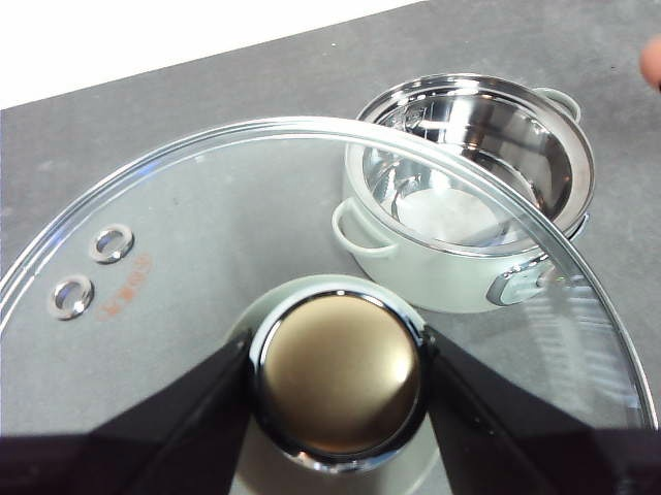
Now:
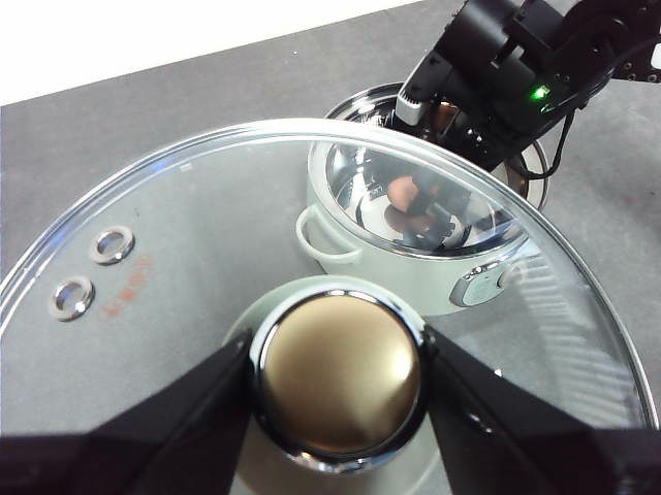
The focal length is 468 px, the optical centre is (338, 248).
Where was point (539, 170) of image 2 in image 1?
[585, 166]
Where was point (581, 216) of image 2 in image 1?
[627, 214]
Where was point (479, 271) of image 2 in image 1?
[518, 270]
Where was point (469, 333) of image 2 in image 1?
[505, 333]
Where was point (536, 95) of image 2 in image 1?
moved
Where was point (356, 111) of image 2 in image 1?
[396, 104]
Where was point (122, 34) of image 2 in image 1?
[165, 27]
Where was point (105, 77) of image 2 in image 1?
[148, 70]
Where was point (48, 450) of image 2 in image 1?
on the gripper
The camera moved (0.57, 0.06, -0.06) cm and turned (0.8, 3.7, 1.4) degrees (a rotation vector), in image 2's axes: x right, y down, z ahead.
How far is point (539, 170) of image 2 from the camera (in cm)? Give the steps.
In image 1: (585, 166)
Lens distortion: small
Without the rotation = (585, 166) rotated by (-0.8, -3.7, -1.4) degrees = (545, 170)
Disparity in x = 545 - 539 = 6 px, too small to triangulate
Depth by eye ~ 46.8 cm
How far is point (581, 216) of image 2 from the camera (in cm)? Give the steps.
In image 1: (627, 214)
Lens distortion: small
Without the rotation = (627, 214) rotated by (-0.8, -3.7, -1.4) degrees = (586, 215)
Disparity in x = 586 - 581 = 5 px, too small to triangulate
Depth by eye ~ 59.6 cm
